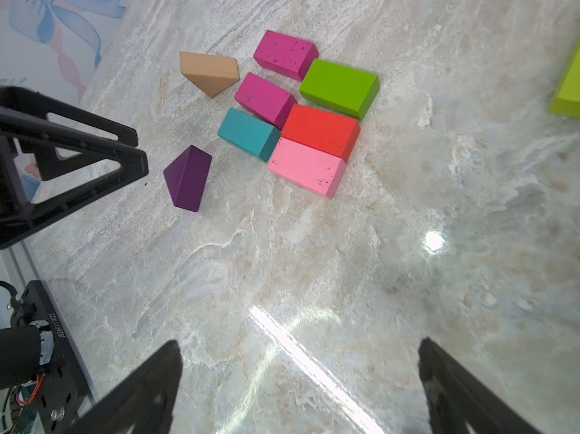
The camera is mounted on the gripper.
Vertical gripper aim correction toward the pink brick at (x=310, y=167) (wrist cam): Up
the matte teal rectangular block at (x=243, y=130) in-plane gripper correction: Left 2.3 inches / up 1.8 inches
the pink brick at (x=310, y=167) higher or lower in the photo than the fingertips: Higher
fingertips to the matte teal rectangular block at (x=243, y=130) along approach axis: 7.0 inches
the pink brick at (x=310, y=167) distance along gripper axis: 5.1 inches
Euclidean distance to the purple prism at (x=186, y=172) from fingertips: 7.9 inches
